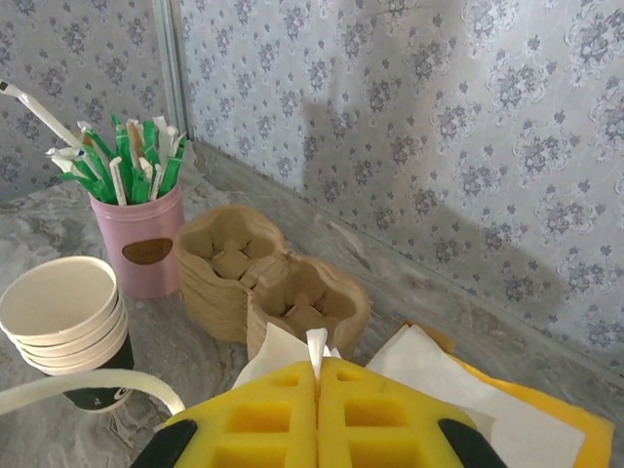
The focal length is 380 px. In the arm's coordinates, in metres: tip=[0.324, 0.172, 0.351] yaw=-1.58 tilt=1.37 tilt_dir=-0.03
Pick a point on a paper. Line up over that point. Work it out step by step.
Paper: pixel (531, 439)
Where the gripper would land: below the image
Offset right in the image: about 0.235 m
Offset up in the image: about 0.117 m
Image right, in the arm's axes = (cos(yaw), sin(yaw)) = (cos(-1.58), sin(-1.58)) = (-0.009, -1.000)
Image up, in the arm's axes = (-sin(yaw), cos(yaw)) = (1.000, -0.009)
Move = offset right * image right + offset up * image up = 0.235 * (-0.009, -1.000) + 0.117 * (1.000, -0.009) = (0.115, -0.236) m
New position = tip + move = (0.324, 0.172) + (0.115, -0.236) = (0.439, -0.064) m
Length of the move = sqrt(0.115^2 + (-0.236)^2) = 0.263 m
Lined up before the move (within 0.02 m)? 0.263 >= 0.02, so no
